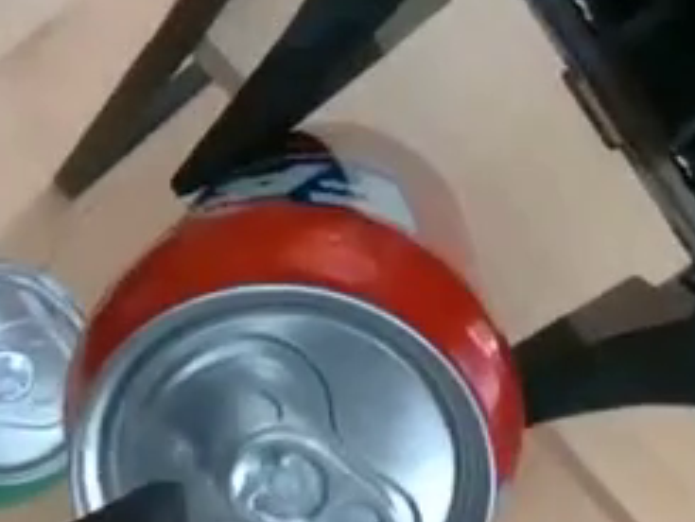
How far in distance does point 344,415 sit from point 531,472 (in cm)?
36.4

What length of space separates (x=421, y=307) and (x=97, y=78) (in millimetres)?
310

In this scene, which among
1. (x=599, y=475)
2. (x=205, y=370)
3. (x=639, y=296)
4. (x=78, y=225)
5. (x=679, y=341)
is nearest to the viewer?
(x=205, y=370)

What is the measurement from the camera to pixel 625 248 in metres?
0.317

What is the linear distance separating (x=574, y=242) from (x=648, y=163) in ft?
0.417

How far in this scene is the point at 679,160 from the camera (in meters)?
0.177

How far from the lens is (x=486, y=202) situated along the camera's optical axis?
29.2 centimetres

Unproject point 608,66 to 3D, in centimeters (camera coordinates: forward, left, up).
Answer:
(17.3, -4.9, 3.6)

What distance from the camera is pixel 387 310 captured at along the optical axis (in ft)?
0.368

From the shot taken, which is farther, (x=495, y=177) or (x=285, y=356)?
(x=495, y=177)

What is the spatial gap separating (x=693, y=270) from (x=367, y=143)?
0.072 m

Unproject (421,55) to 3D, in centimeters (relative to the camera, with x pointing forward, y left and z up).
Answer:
(29.2, -2.4, 6.3)

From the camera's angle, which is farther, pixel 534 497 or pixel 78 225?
pixel 534 497

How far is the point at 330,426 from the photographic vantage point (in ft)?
0.368

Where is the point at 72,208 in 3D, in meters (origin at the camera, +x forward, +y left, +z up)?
(0.376, 0.108, 0.020)

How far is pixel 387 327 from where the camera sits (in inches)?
4.43

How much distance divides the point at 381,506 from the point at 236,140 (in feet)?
0.314

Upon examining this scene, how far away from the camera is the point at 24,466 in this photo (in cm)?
23.3

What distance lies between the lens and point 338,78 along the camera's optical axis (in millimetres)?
184

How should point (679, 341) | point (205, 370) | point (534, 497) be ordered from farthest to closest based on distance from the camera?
point (534, 497) → point (679, 341) → point (205, 370)

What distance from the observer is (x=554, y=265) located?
0.985 feet

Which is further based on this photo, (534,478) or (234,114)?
(534,478)

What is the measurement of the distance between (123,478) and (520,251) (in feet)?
0.659
